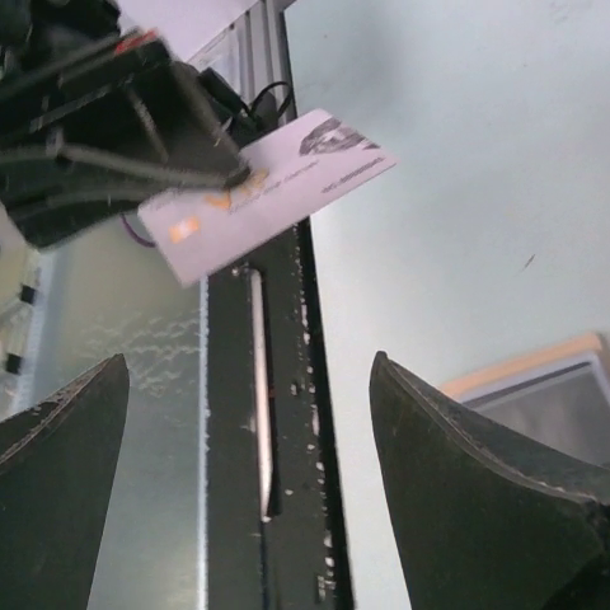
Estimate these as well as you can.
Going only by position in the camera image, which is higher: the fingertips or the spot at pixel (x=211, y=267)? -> The spot at pixel (x=211, y=267)
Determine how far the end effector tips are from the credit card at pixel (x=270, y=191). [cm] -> About 7.5 centimeters
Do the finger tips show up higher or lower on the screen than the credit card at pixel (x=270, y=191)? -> Lower
